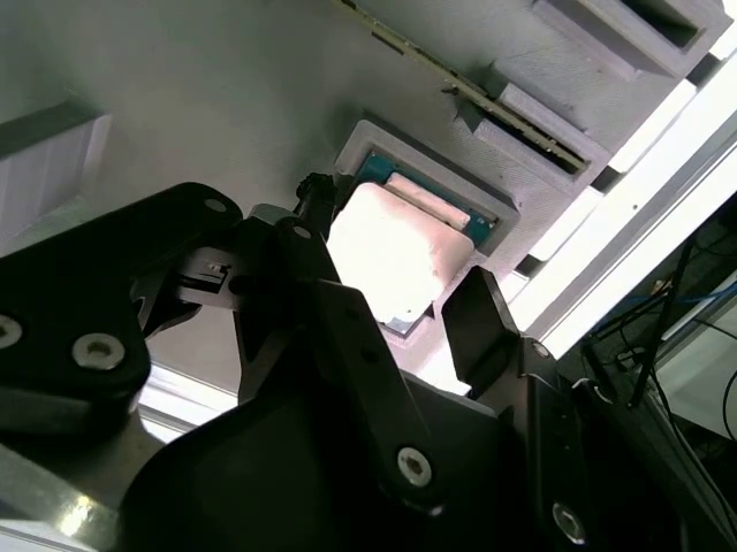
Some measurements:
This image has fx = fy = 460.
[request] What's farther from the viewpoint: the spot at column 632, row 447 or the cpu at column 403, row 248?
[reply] The cpu at column 403, row 248
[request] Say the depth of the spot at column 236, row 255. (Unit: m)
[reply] 0.107 metres
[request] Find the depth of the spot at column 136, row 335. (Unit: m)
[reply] 0.069 metres
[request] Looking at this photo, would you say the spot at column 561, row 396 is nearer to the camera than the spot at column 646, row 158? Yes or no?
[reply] Yes
